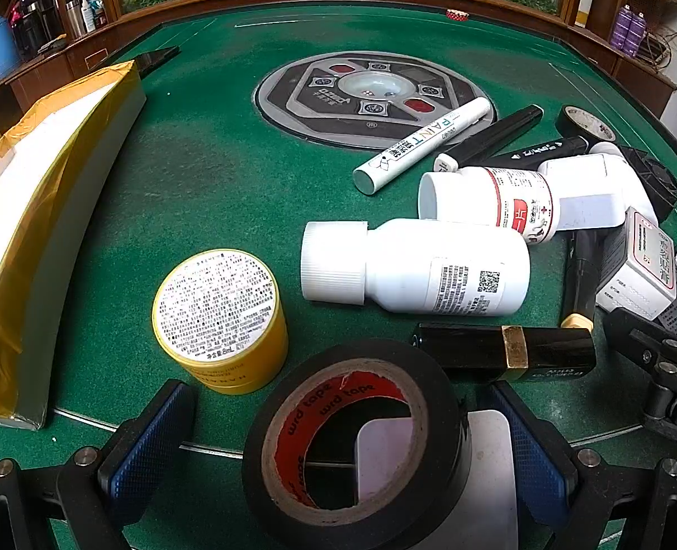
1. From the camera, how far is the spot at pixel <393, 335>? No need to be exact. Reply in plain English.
The range from the camera to the spot at pixel <393, 335> is 127 millimeters.
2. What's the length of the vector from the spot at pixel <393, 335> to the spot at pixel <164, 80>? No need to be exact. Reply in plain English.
From the spot at pixel <393, 335> to the spot at pixel <164, 80> it is 339 millimeters.
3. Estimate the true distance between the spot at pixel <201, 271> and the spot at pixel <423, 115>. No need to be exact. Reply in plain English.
The spot at pixel <201, 271> and the spot at pixel <423, 115> sit about 194 millimeters from each other.
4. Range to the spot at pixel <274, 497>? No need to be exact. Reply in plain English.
Relative to the camera, the spot at pixel <274, 497> sits at a depth of 70 millimeters.
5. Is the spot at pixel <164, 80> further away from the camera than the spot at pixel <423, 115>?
yes
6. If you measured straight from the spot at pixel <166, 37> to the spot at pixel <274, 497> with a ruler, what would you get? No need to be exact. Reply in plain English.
Going straight from the spot at pixel <166, 37> to the spot at pixel <274, 497> covers 623 millimeters.
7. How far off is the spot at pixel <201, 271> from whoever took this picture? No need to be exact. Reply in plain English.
In camera coordinates, the spot at pixel <201, 271> has a depth of 101 millimeters.
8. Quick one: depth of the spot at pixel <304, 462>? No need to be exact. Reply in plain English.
The estimated depth of the spot at pixel <304, 462> from the camera is 99 millimeters.
